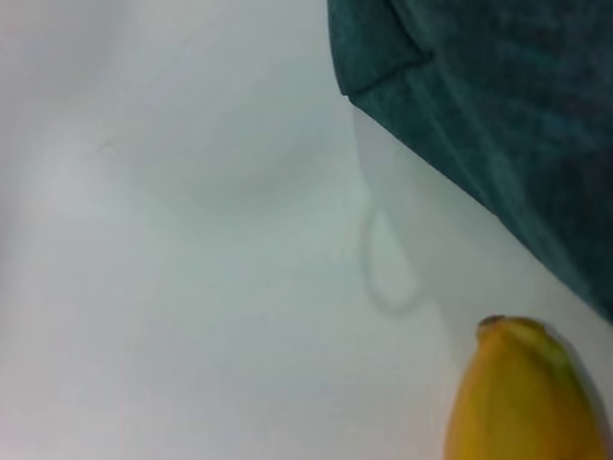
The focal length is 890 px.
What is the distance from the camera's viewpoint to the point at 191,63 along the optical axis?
23.4cm

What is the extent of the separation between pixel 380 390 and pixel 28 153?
4.24 inches

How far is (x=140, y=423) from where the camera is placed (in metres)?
0.221

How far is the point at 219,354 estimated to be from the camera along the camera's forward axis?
0.222 m

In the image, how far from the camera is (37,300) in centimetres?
22.7

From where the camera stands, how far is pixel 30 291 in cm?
22.7

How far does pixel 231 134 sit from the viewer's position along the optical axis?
0.230 m

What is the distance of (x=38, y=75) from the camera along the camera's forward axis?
235 millimetres

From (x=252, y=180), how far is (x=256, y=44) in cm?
3.6

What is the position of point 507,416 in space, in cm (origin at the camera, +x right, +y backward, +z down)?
(4.5, -19.8, 4.2)

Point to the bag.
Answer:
[597,103]

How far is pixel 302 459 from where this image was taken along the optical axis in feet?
0.714

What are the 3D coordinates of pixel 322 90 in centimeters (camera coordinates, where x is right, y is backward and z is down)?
(0.4, -23.1, -3.6)

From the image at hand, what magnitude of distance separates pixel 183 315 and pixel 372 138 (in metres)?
0.066

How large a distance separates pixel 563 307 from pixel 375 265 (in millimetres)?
48
